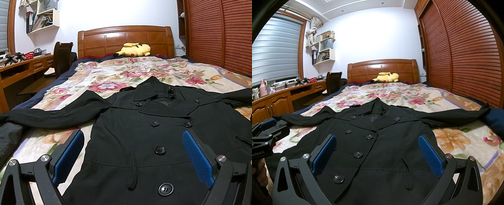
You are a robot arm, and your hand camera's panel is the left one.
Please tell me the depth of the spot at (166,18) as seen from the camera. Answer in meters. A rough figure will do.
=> approx. 1.68 m
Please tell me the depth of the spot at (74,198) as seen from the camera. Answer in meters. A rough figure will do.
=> approx. 0.15 m
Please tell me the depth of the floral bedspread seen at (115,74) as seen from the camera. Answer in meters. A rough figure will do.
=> approx. 0.95 m
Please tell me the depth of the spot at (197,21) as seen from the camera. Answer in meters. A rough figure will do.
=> approx. 1.17 m
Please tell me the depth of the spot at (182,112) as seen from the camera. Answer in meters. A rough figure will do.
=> approx. 0.37 m
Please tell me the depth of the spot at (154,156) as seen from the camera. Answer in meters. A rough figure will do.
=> approx. 0.24 m
